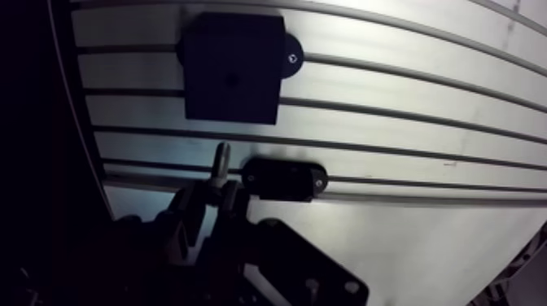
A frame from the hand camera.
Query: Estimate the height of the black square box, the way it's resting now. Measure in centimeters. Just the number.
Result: 7.2
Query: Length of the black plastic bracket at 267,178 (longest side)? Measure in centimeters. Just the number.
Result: 10.2
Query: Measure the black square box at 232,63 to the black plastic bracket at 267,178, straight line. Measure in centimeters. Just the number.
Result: 17.4
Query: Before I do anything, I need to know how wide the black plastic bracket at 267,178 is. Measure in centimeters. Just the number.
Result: 4.7
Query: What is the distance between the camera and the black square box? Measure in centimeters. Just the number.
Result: 21.9
